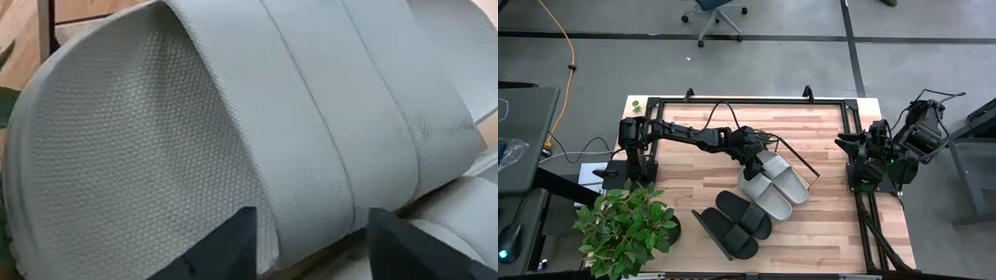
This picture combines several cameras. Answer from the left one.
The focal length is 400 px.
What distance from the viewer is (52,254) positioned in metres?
0.109

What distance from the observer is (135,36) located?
132 mm

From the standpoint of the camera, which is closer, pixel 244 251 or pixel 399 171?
pixel 244 251

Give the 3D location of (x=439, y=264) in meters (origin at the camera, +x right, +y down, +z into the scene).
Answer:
(0.034, 0.022, 0.068)

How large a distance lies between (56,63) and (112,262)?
0.191ft

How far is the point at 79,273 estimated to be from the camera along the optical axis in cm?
11.1

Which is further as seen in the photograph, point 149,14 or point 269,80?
point 149,14

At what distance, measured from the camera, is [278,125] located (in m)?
0.108

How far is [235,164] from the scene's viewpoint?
0.139m

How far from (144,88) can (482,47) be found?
0.185m

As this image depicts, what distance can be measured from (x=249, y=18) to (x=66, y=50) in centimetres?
5.3

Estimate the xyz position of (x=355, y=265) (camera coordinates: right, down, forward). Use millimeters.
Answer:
(34, 40, 122)

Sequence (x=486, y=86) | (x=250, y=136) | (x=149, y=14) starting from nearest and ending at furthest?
(x=250, y=136) → (x=149, y=14) → (x=486, y=86)

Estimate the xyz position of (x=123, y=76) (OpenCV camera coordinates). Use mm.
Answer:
(-39, -20, 131)

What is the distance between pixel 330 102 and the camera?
0.112 meters

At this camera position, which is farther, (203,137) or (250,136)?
(203,137)

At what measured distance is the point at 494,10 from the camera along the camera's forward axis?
1.250 ft

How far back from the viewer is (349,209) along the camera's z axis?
0.109 meters

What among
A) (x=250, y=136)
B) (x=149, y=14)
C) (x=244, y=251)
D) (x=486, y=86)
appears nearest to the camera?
(x=244, y=251)

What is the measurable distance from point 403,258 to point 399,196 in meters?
0.043

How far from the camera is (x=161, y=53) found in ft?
0.449

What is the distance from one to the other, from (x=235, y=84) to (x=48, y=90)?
0.052 metres

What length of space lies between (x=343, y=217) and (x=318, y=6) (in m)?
0.064
